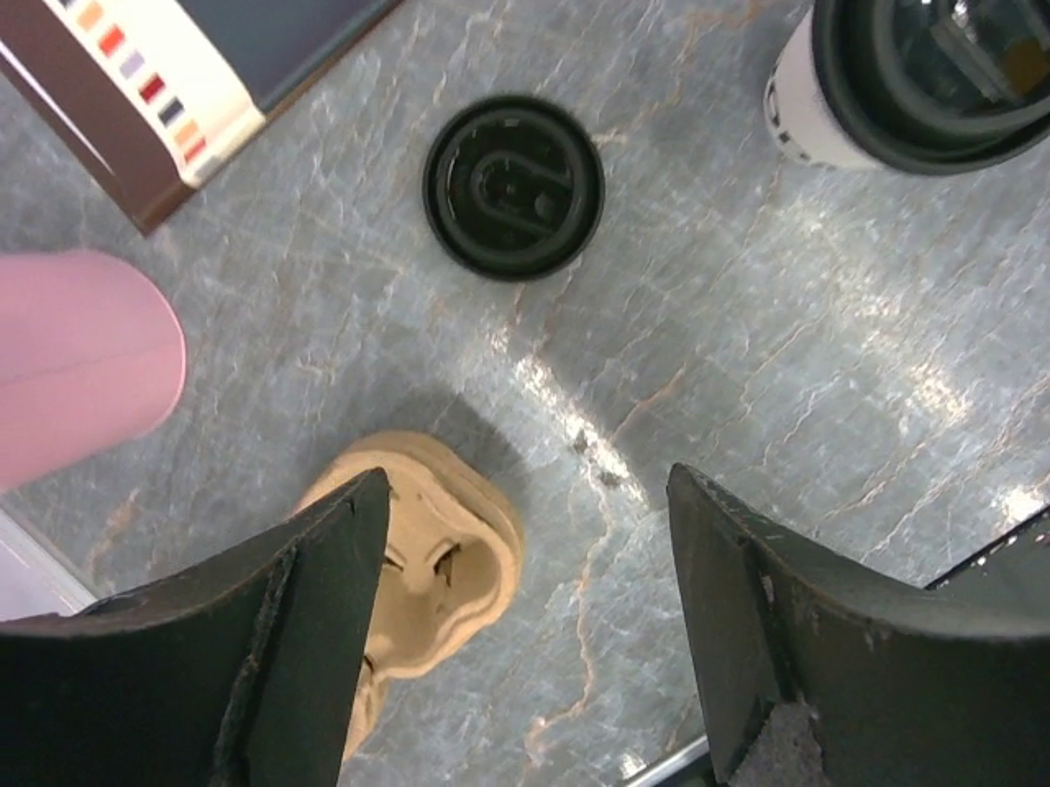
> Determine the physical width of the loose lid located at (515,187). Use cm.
8.7 centimeters.
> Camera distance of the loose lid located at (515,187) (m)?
0.304 meters.
